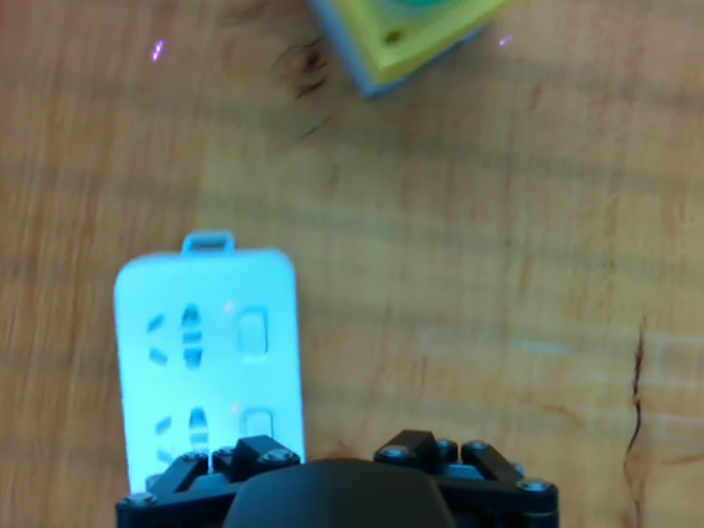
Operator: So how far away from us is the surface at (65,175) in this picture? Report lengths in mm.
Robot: 294
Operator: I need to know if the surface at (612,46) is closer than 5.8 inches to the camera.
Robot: no
